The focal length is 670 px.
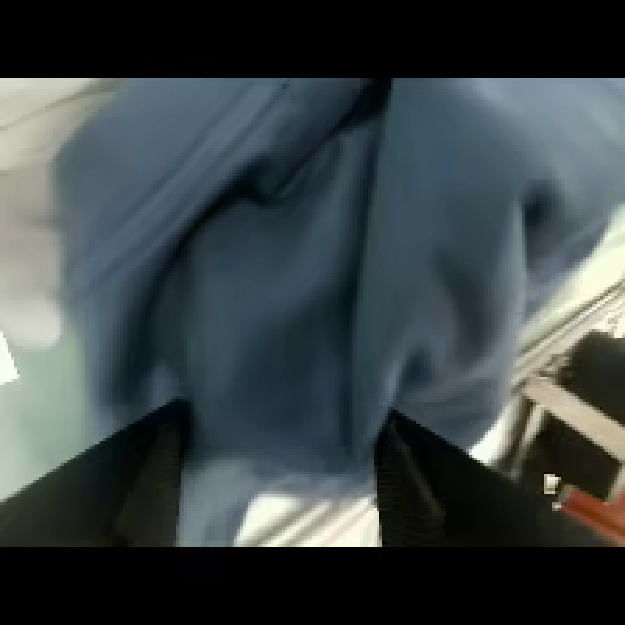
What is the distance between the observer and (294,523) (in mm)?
333

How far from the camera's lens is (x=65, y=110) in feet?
0.541

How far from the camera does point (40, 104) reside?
0.160 metres

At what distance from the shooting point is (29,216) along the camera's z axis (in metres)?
0.165

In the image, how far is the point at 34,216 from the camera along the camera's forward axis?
0.166 meters
